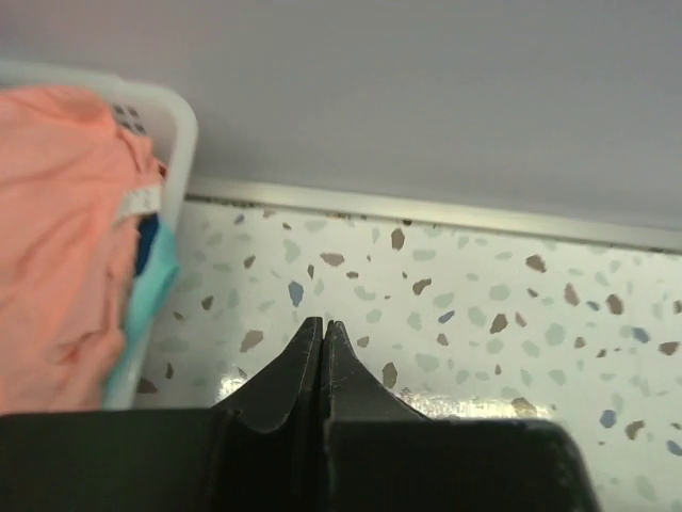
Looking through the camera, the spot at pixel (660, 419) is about 34 cm away.
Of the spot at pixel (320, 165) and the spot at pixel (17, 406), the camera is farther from the spot at pixel (320, 165).
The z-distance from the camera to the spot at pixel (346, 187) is 40 cm.
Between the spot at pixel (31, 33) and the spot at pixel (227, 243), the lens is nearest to the spot at pixel (31, 33).
